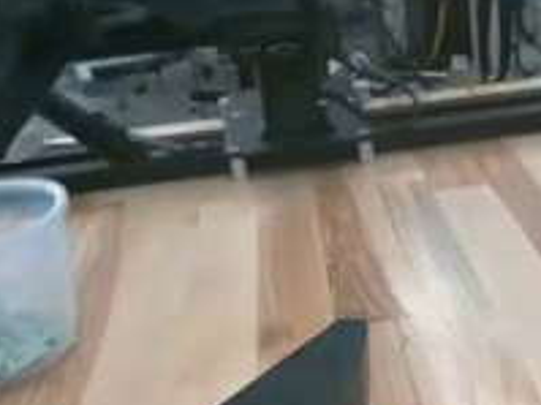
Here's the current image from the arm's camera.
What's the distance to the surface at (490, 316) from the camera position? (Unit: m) 0.478
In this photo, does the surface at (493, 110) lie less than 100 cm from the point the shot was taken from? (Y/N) Y
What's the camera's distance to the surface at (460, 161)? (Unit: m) 0.722
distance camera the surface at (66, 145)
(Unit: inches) 32.8
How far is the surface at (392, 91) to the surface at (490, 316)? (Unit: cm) 43.6
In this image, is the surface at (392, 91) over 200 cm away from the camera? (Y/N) N
